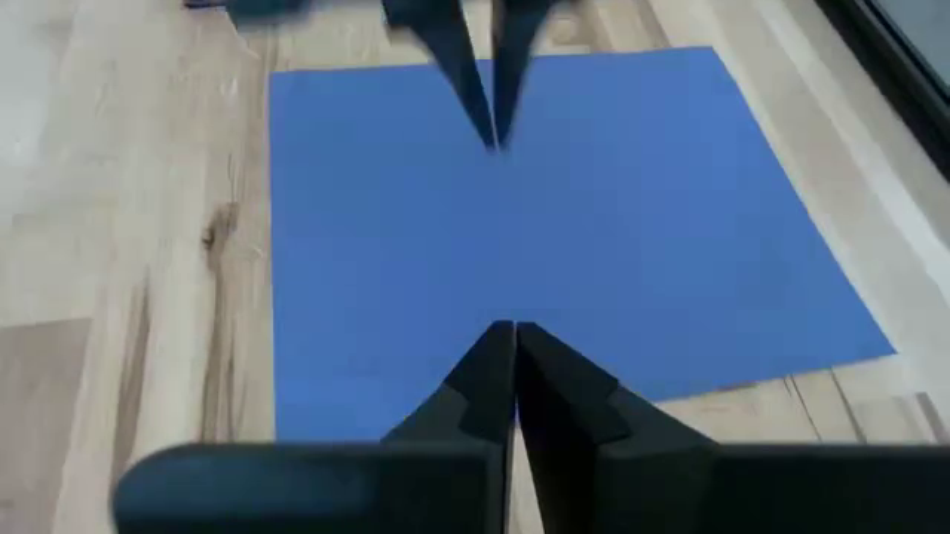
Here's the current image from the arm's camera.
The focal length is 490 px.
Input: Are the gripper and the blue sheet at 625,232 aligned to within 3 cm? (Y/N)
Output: N
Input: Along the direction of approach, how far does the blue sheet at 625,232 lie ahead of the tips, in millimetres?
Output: 161
